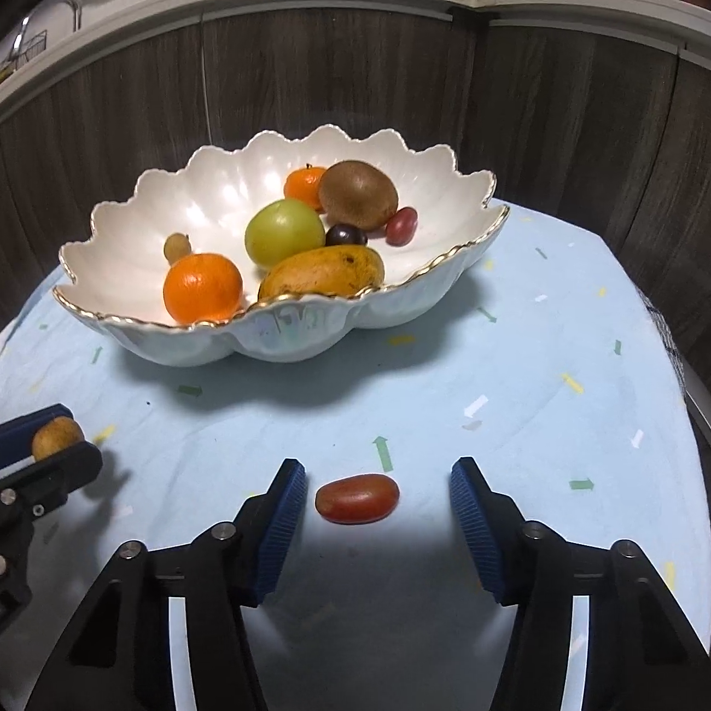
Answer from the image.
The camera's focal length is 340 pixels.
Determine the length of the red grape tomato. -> 1.2 inches
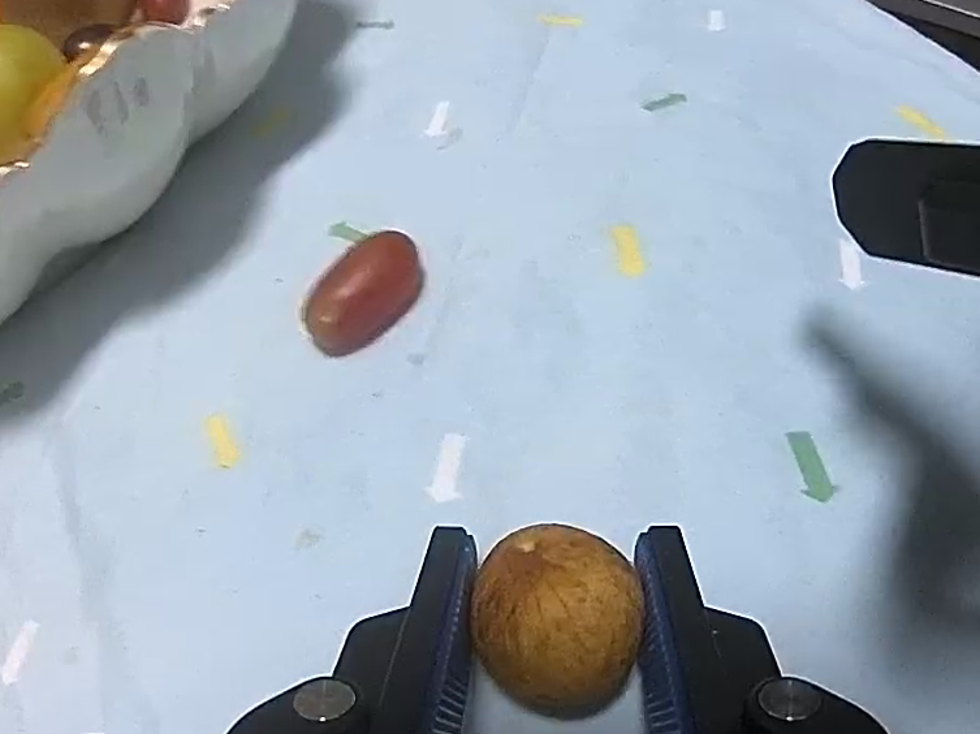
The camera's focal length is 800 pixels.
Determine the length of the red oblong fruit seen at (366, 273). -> 1.2 inches
